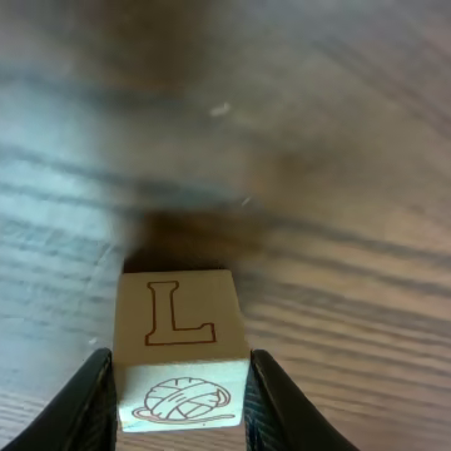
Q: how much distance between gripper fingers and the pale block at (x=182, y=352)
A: 0.8 cm
